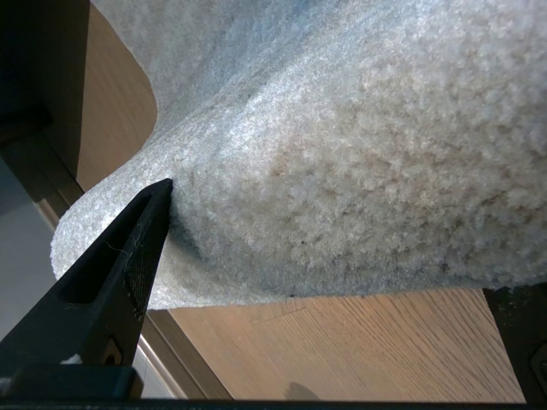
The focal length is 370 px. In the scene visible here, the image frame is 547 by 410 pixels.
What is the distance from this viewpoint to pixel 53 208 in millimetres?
611

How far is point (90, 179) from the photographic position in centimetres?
56.4

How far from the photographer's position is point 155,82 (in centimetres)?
29.7

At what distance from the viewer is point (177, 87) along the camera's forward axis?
27.4 cm

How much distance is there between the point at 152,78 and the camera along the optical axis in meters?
0.30

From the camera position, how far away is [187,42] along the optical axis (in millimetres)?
253
